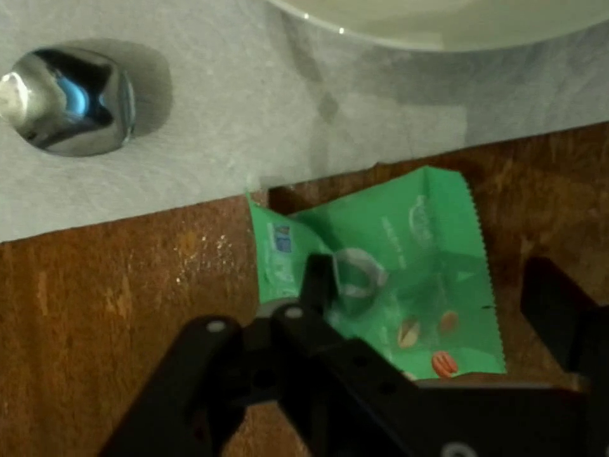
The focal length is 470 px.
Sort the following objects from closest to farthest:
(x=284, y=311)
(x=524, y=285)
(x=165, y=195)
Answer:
(x=284, y=311), (x=524, y=285), (x=165, y=195)

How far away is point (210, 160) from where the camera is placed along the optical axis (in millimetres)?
181

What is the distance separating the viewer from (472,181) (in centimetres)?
16.9

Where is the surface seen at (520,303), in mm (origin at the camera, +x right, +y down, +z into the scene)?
(84, 29, 174)

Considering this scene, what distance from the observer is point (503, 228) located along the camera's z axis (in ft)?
0.56

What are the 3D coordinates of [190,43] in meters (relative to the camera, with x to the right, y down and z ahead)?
(-0.041, -0.067, 0.173)

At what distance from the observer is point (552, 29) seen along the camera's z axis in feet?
0.43

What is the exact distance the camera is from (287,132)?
174 millimetres

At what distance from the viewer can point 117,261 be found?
19.8 centimetres

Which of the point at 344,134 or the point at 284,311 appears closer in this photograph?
the point at 284,311

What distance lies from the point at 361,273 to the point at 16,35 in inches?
6.10

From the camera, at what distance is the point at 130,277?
0.652 feet

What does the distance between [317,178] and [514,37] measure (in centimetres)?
8.0

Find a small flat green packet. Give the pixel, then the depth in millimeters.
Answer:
(419, 253), 161 millimeters

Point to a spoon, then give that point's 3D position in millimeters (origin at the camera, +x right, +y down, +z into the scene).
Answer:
(73, 101), at (-74, -41, 158)

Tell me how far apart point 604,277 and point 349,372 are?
131 mm

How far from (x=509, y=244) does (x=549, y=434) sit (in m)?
0.10

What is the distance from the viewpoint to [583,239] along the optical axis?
0.17 meters

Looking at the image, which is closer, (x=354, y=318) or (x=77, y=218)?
(x=354, y=318)
